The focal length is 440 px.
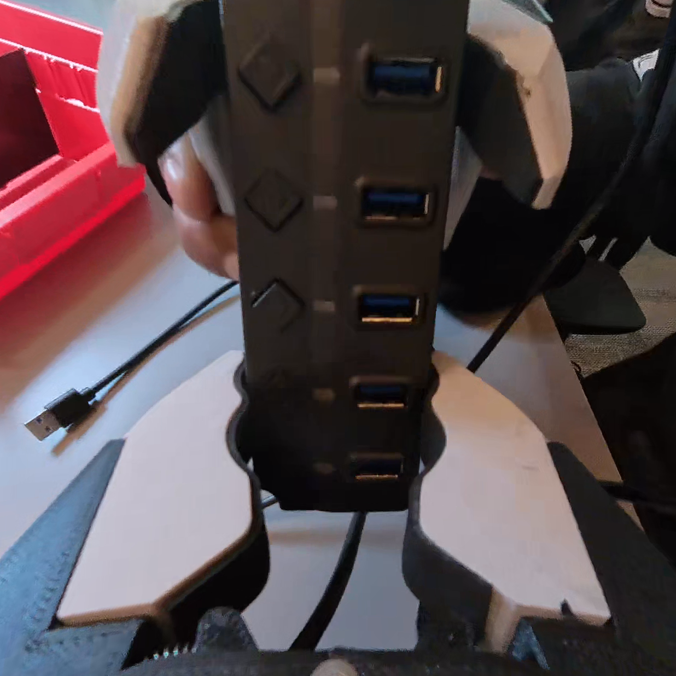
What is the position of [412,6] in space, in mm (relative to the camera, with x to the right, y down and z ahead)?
(13, -58, 86)

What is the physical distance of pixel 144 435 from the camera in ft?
0.30

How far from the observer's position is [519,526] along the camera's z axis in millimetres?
70

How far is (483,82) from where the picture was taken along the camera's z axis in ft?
0.31

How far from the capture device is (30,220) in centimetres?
27.5

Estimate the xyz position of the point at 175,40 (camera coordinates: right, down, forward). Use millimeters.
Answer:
(-28, -50, 83)

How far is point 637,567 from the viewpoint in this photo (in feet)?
0.21

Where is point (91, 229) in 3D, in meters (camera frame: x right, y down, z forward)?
(-0.184, -0.077, 0.341)

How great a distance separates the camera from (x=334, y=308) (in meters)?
0.10

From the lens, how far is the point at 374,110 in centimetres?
9.0

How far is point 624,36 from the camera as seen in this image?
0.82 m

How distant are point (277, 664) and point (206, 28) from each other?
11.0 centimetres

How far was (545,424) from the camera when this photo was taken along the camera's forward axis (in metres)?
0.27

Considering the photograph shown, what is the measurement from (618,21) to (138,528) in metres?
1.06
